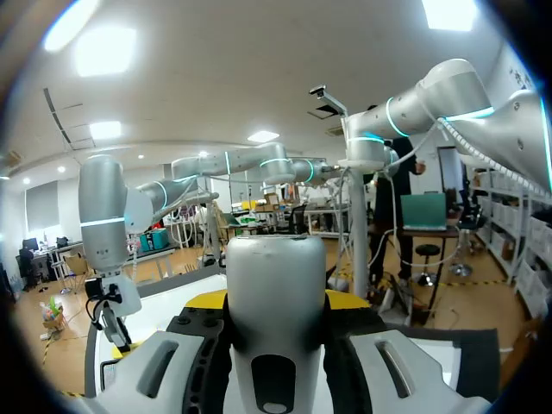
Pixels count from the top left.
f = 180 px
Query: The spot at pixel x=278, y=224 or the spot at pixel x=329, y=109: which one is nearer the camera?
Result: spot at pixel x=329, y=109
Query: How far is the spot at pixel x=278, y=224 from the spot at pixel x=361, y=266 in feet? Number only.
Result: 13.0
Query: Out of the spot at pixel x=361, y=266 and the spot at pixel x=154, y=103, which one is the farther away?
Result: spot at pixel x=154, y=103
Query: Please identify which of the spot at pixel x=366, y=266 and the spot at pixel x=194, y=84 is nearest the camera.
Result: spot at pixel x=366, y=266
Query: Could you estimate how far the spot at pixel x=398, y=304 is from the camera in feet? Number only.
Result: 2.9
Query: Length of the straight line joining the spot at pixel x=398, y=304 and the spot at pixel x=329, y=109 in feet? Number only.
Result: 10.9
